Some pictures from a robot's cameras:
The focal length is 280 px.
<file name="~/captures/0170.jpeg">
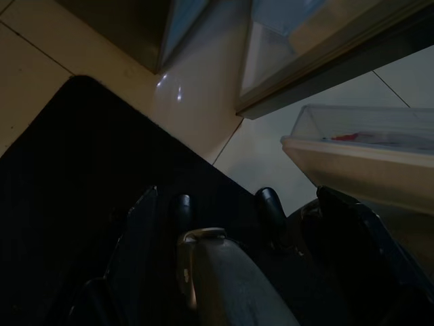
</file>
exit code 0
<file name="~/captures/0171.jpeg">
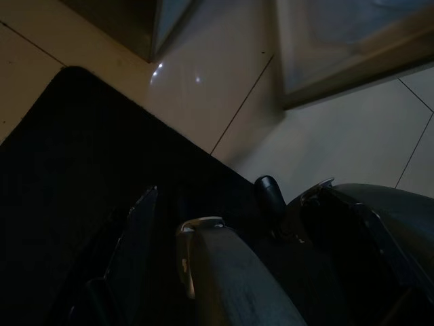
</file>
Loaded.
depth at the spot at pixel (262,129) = 73.7 cm
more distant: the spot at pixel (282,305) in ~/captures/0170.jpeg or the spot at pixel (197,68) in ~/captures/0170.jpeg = the spot at pixel (197,68) in ~/captures/0170.jpeg
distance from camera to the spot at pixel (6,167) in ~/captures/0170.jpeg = 59.5 cm
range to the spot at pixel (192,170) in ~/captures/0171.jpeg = 68.0 cm
